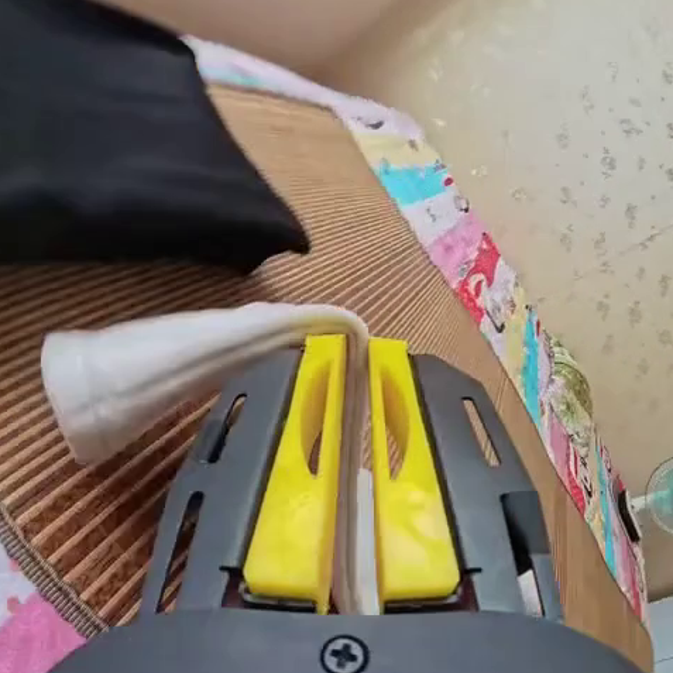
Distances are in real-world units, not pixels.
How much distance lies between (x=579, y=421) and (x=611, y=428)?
586mm

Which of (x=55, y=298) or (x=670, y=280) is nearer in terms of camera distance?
(x=55, y=298)

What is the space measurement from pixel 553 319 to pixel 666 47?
1490 millimetres

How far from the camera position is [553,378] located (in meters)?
1.575

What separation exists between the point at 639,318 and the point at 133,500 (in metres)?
2.133

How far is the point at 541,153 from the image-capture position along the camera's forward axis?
5.194 ft

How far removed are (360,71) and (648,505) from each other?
9.032 feet

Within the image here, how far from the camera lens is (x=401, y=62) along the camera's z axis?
5.582 ft

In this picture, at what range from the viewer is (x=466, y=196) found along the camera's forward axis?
5.953ft

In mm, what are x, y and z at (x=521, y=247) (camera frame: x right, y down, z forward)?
(897, -442, 1783)

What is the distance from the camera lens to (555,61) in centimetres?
139.3

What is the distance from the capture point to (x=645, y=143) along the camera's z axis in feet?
4.397

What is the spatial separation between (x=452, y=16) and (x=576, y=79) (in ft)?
2.189

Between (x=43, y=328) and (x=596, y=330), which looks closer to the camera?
(x=43, y=328)

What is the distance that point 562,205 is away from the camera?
1625 millimetres

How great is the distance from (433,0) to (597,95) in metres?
0.911

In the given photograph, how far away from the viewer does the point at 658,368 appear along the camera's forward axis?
5.310ft

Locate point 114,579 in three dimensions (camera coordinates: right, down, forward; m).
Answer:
(-0.182, 0.192, 0.256)

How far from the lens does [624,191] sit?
57.66 inches

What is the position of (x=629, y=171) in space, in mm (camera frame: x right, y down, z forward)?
(1331, -776, 1422)

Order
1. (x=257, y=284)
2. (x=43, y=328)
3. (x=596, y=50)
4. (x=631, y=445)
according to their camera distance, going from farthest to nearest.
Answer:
(x=631, y=445) > (x=596, y=50) > (x=257, y=284) > (x=43, y=328)

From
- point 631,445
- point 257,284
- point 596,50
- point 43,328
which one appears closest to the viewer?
point 43,328

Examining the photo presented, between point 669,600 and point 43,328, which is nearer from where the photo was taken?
point 43,328
